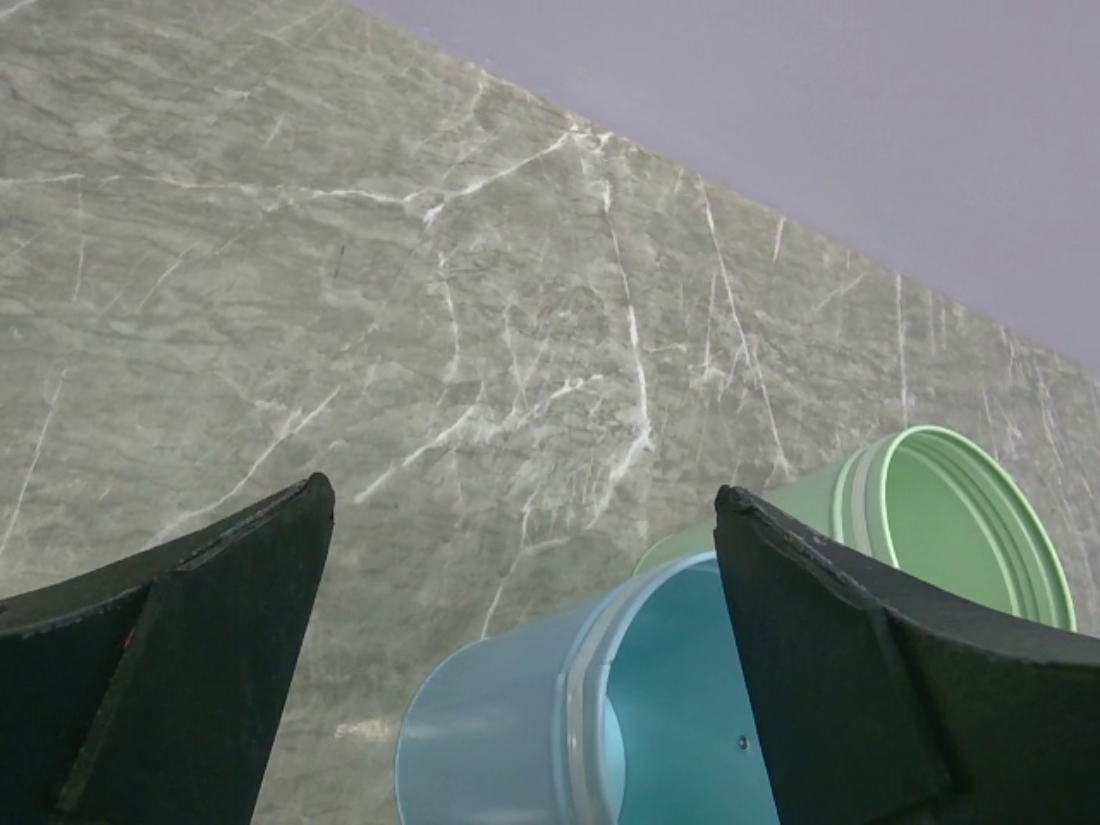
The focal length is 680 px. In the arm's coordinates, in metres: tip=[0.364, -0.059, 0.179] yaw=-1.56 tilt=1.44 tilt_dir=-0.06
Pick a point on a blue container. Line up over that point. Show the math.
Blue container: at (597, 714)
Going straight down, the gripper lands at: (343, 641)
Offset right in the image ~ 0.031 m
Offset up in the image ~ -0.041 m
Image right, in the arm's axes = (cos(yaw), sin(yaw)) = (cos(-1.56), sin(-1.56)) = (0.011, -1.000)
Image up, in the arm's axes = (-sin(yaw), cos(yaw)) = (1.000, 0.011)
Move = offset right * image right + offset up * image up = 0.031 * (0.011, -1.000) + (-0.041) * (1.000, 0.011) = (-0.041, -0.031) m
New position = tip + move = (0.364, -0.059) + (-0.041, -0.031) = (0.323, -0.090) m
Length of the move = sqrt((-0.041)**2 + (-0.031)**2) = 0.051 m
Lined up to begin with (within 0.02 m)? 0.051 >= 0.02, so no
